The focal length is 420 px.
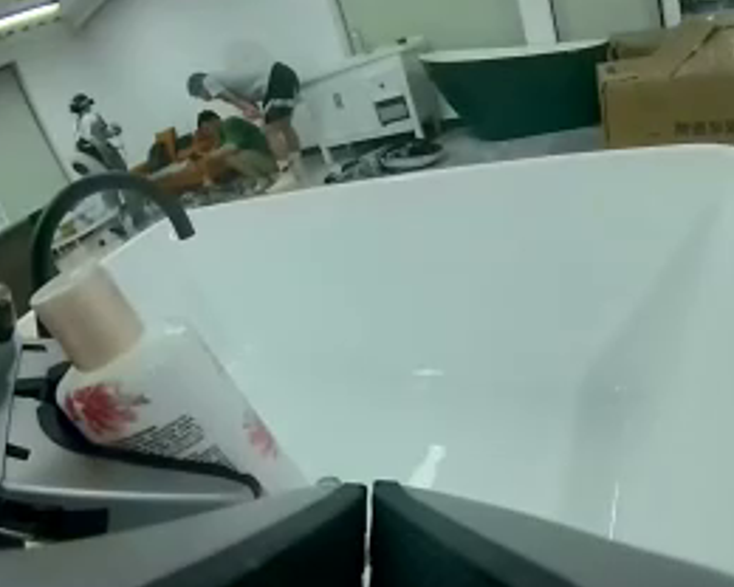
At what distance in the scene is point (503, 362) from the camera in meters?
0.889

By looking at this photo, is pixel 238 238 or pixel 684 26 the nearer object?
pixel 238 238

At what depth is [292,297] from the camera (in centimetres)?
113.1

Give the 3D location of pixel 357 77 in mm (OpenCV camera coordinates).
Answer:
(-84, -1736, 3192)

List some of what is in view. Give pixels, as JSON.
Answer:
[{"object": "bottle", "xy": [145, 373]}]

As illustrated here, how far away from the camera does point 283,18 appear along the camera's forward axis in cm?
364.6

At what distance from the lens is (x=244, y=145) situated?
3.575 metres

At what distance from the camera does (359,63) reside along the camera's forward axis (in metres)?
3.104

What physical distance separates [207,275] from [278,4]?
3.587m

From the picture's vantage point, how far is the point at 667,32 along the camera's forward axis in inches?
79.31

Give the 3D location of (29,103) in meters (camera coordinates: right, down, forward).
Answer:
(-4.686, -2.590, 4.700)

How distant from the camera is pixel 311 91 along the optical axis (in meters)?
3.456

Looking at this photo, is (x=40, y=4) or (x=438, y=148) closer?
(x=438, y=148)

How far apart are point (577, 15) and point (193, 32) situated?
3.950 m

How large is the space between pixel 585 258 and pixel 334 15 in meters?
3.729

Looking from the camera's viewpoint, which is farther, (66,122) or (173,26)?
(66,122)

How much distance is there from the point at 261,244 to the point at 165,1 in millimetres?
4790

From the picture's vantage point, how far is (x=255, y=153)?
11.901 feet
